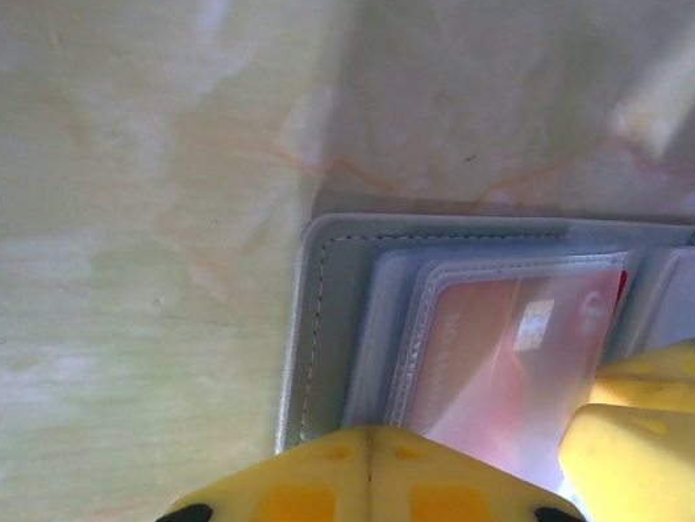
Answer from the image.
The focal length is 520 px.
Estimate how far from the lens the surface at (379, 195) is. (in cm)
It's about 8.4 centimetres away.
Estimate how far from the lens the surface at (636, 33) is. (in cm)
It's about 9.6 centimetres away.
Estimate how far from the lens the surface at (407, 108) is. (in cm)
It's about 8.1 centimetres away.
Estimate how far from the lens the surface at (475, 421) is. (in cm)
It's about 10.2 centimetres away.
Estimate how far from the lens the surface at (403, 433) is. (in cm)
It's about 8.6 centimetres away.
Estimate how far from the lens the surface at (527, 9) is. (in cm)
It's about 8.3 centimetres away.
